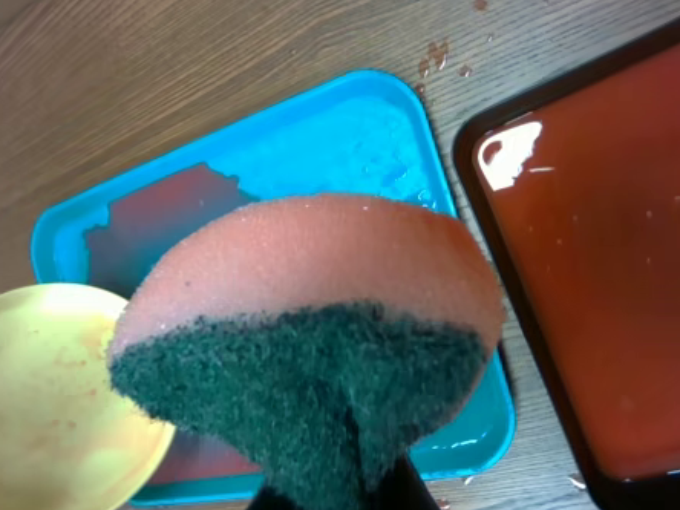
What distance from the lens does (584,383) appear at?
0.33 m

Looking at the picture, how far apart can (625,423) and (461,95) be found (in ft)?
0.81

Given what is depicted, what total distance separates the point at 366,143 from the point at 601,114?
15.6cm

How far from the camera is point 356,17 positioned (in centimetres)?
36.4

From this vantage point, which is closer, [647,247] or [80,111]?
[647,247]

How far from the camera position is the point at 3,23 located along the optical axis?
495 millimetres

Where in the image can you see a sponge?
(316, 285)

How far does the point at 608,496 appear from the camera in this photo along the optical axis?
33.0 centimetres

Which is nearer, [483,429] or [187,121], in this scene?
[483,429]

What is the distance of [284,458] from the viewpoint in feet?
0.22

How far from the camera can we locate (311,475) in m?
0.06

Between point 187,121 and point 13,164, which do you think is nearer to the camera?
point 187,121

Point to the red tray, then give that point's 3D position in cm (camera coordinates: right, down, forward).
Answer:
(654, 255), at (19.7, 0.0, 30.8)

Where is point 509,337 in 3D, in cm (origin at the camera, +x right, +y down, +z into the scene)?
(12.0, 5.8, 35.1)

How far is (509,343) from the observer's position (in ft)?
1.15

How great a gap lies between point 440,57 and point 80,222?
367mm

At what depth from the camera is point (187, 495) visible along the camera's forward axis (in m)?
0.47

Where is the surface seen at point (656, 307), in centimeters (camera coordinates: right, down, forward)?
(20.0, 3.3, 31.1)

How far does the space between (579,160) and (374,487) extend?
0.31 metres
